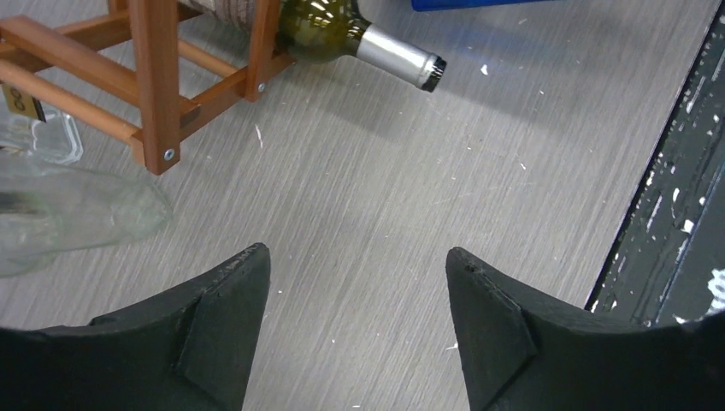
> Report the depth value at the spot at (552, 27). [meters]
Maybe 0.379 meters.
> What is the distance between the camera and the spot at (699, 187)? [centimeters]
Its depth is about 37.1 centimeters.
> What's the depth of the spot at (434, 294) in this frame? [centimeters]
37.3 centimeters or so.
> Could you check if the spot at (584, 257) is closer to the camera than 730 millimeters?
yes
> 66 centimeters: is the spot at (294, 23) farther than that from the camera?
no
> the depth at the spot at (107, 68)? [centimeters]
The camera is 22.4 centimeters from the spot at (107, 68).
